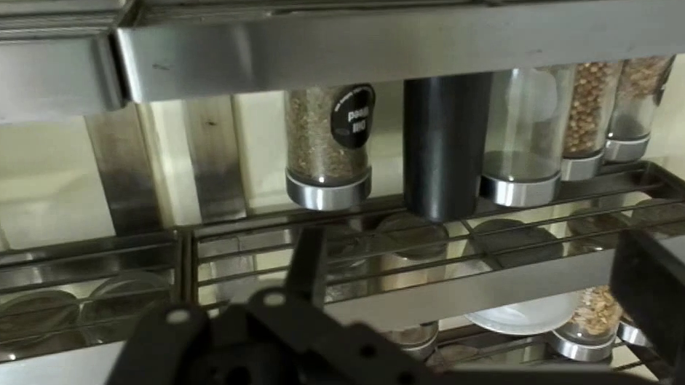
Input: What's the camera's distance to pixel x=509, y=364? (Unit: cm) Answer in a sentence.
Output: The camera is separated from pixel x=509, y=364 by 38 centimeters.
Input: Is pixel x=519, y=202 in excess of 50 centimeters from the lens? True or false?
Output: false
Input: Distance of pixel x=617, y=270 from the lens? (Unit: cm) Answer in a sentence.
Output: Pixel x=617, y=270 lies at roughly 15 centimeters from the camera.
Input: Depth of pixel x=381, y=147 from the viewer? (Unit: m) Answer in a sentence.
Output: Relative to the camera, pixel x=381, y=147 sits at a depth of 0.31 meters.
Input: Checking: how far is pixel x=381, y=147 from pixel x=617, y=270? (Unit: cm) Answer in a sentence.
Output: The vector from pixel x=381, y=147 to pixel x=617, y=270 has a length of 17 centimeters.
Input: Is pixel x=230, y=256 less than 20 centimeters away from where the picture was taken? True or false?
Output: false
